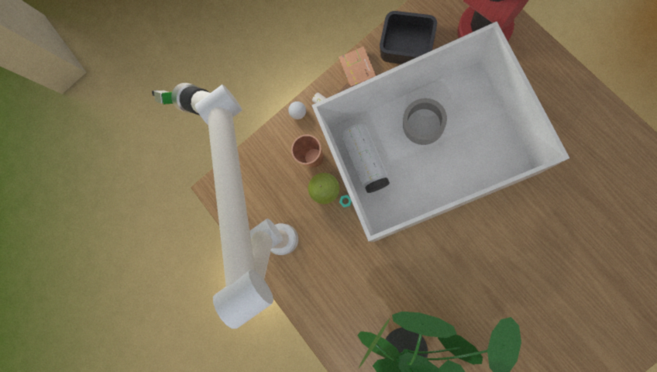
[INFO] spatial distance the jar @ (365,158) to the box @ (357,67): 0.236m
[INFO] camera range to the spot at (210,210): 1.062m
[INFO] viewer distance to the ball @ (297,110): 1.018m
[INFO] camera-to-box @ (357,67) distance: 1.023m
